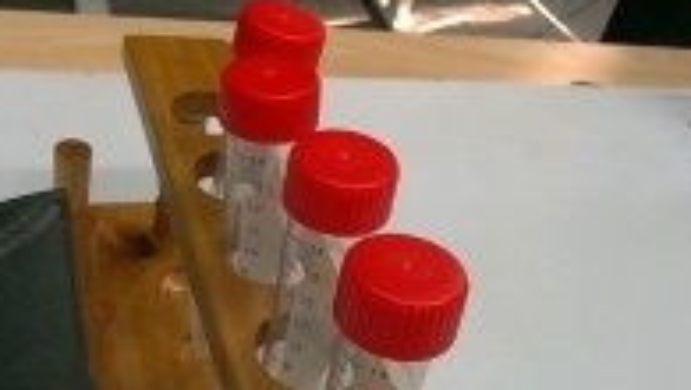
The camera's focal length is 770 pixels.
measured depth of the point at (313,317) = 16 centimetres
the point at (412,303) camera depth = 12 centimetres
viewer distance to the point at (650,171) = 44 centimetres
